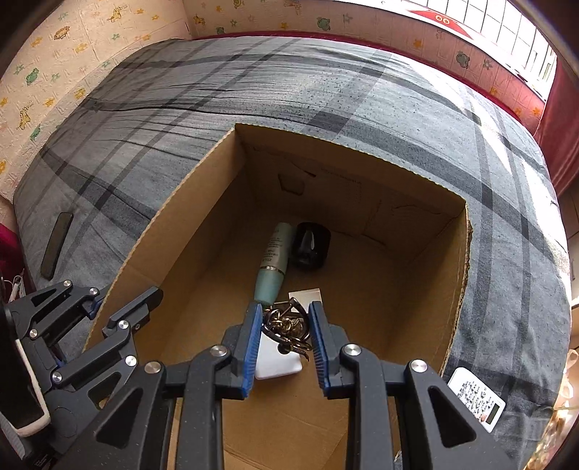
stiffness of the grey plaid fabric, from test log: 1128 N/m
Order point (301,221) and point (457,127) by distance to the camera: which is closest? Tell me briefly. Going with point (301,221).
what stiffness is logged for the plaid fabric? 1128 N/m
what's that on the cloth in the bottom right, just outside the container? It's a small white card or flat box with a square code printed on it.
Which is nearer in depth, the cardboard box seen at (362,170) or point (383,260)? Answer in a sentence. The cardboard box seen at (362,170) is closer to the camera.
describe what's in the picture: A black and blue gripper holds a dark, tangled-looking metallic item over an open cardboard box with a few small things inside, all on a grey plaid cloth.
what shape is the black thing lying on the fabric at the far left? It's a long, thin rectangle.
